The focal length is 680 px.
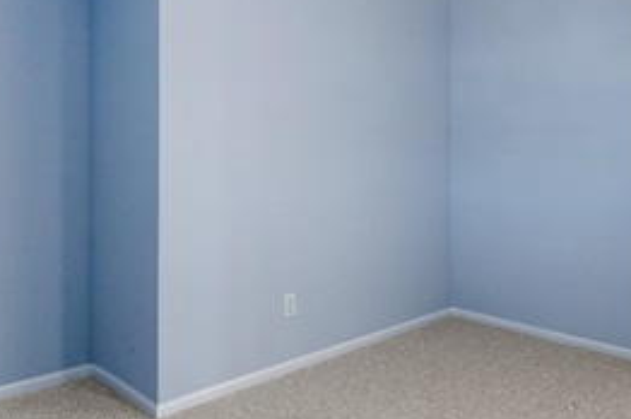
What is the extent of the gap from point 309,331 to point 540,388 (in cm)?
129

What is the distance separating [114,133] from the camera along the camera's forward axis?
3.55 m

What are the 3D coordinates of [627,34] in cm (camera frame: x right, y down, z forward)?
(180, -100, 366)

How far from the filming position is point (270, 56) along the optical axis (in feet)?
11.8

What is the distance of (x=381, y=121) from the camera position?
421cm

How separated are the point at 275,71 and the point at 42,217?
1.41 m

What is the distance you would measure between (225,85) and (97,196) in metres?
0.94

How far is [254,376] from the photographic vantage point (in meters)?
3.70

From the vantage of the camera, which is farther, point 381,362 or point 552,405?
point 381,362

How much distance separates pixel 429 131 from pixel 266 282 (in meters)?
1.59

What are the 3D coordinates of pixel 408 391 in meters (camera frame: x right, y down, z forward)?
(0.49, 0.90, 3.52)

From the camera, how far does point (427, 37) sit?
14.6 ft

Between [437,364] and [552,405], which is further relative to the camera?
[437,364]

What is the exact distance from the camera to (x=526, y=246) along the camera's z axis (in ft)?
14.1

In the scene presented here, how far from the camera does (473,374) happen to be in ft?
12.2

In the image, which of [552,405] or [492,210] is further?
[492,210]

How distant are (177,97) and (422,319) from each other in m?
2.29

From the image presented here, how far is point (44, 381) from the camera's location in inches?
148

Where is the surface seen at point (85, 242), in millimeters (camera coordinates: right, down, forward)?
(-1208, 151, 3852)

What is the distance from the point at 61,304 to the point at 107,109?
1.05 m

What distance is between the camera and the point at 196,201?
3390 millimetres
